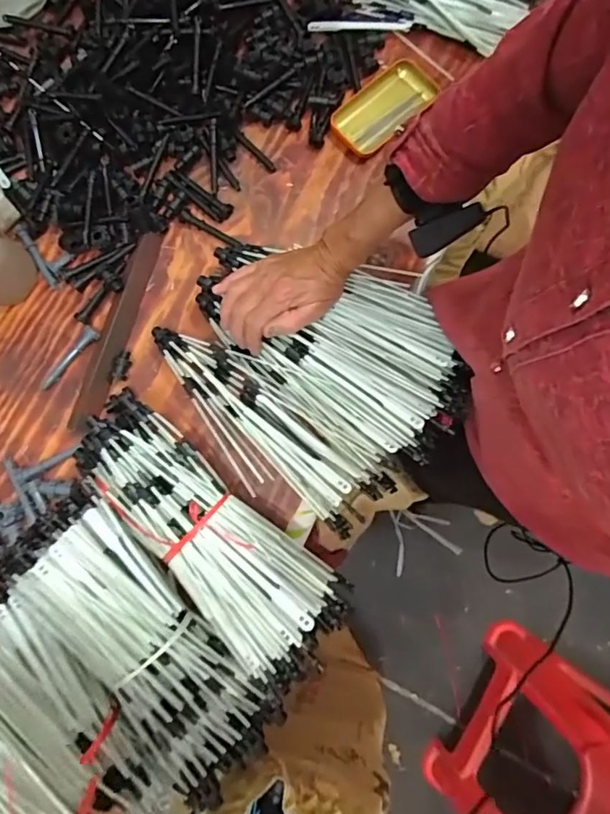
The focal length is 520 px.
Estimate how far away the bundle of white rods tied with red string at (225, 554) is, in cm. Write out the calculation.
Endpoints: (106, 412), (307, 648)
Physical size ≈ 32.9 cm
Size in the image = √((307 − 106)² + (648 − 412)²) = 310 px
Depth = focal length × physical size ÷ size in the image = 520 × 32.9 ÷ 310 = 55.2 cm
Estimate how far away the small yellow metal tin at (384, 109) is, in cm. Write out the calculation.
Endpoints: (342, 144), (424, 72)
Physical size ≈ 14.8 cm
Size in the image = √((424 − 342)² + (144 − 72)²) = 109 px
Depth = focal length × physical size ÷ size in the image = 520 × 14.8 ÷ 109 = 70.6 cm
